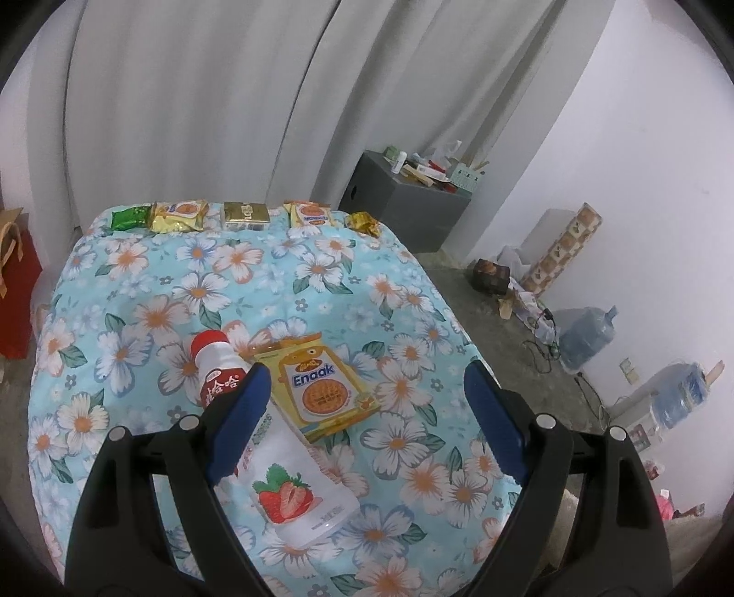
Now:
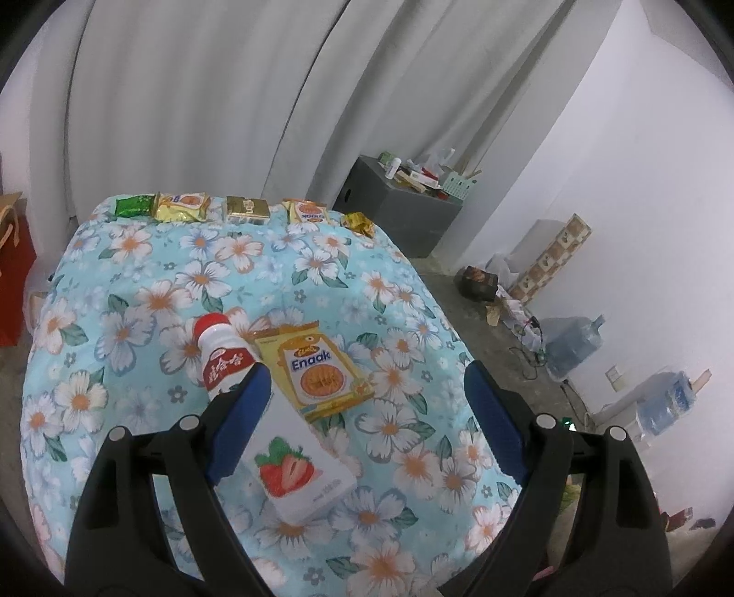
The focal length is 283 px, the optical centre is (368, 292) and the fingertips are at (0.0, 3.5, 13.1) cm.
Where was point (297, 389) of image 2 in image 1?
[299, 406]
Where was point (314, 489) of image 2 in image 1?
[313, 517]
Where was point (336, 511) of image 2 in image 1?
[341, 531]
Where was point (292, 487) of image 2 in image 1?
[291, 514]
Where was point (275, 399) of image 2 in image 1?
[273, 420]
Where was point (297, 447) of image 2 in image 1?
[295, 474]
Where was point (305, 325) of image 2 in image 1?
[307, 337]
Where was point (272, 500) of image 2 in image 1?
[273, 525]
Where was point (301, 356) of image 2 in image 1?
[303, 371]
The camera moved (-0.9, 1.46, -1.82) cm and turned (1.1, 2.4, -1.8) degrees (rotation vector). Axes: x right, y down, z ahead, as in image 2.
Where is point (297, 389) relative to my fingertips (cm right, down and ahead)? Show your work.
Same point in image 1: (299, 406)
Lens distortion: too large to triangulate
Depth by eye ≈ 25.1 cm
Right of the camera ≈ -6.7 cm
Down from the camera ≈ 9.3 cm
From the fingertips = (right, down, depth) − fingertips = (-6.7, 9.3, 25.1) − (0.0, 3.5, 13.1) = (-6.7, 5.8, 12.0) cm
Is that point where the fingertips would close? no
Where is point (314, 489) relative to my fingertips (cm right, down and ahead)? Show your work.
Same point in image 1: (313, 517)
Lens distortion: too large to triangulate
Depth by eye ≈ 14.3 cm
Right of the camera ≈ -3.4 cm
Down from the camera ≈ 12.3 cm
From the fingertips = (right, down, depth) − fingertips = (-3.4, 12.3, 14.3) − (0.0, 3.5, 13.1) = (-3.4, 8.8, 1.2) cm
Is that point where the fingertips would close? no
